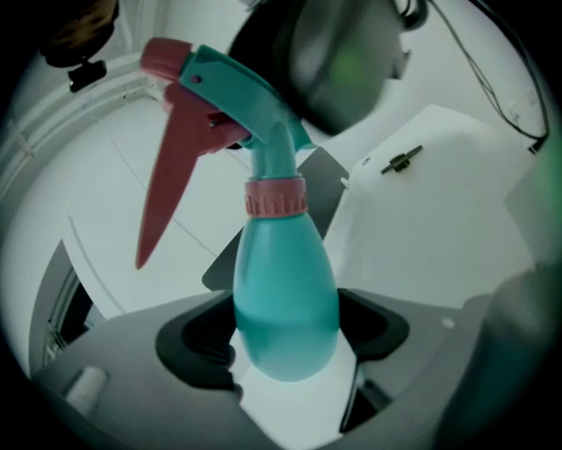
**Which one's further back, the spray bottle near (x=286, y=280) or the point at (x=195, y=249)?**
The point at (x=195, y=249) sits farther back.

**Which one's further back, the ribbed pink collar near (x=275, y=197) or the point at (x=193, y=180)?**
The point at (x=193, y=180) sits farther back.

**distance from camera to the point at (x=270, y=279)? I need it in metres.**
Around 0.078 m.

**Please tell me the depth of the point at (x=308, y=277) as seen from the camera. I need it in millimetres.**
The camera is 80 mm from the point at (x=308, y=277).

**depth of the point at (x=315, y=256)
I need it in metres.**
Its depth is about 0.085 m.

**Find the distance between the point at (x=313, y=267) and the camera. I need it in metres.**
Estimated at 0.082 m.

